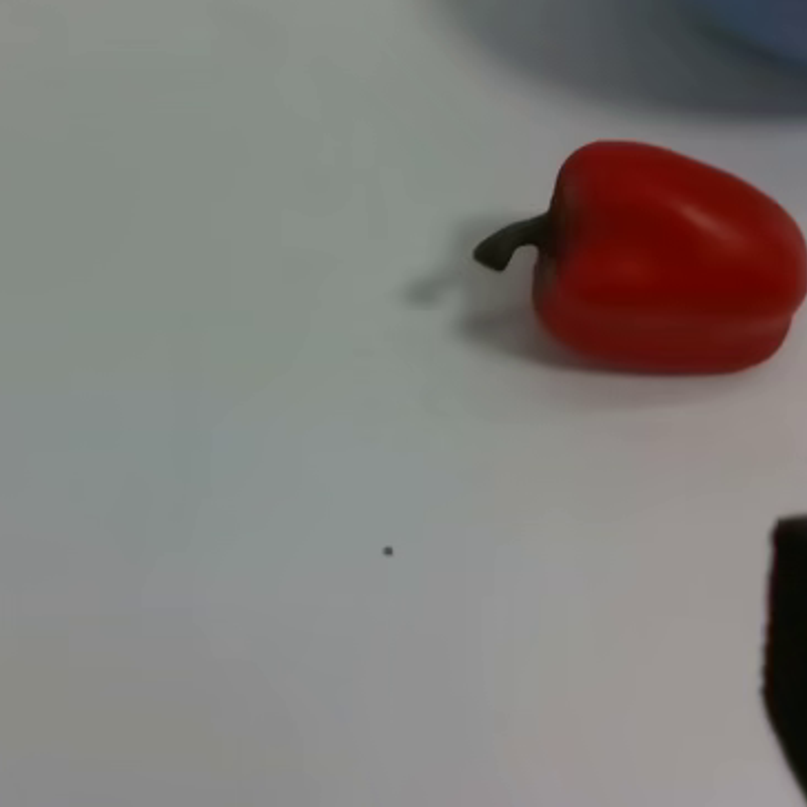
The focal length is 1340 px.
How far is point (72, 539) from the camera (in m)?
0.425
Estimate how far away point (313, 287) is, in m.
0.487
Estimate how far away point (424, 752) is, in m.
0.377
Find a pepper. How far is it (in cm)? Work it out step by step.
Pixel: (670, 264)
Edges: (548, 210), (787, 330)
Apparent span = √((787 - 548)² + (330 - 210)²) = 267 px
Actual span ≈ 8.4 cm
Depth = focal length · actual span / apparent span = 1340 · 8.4 / 267 = 42.2 cm
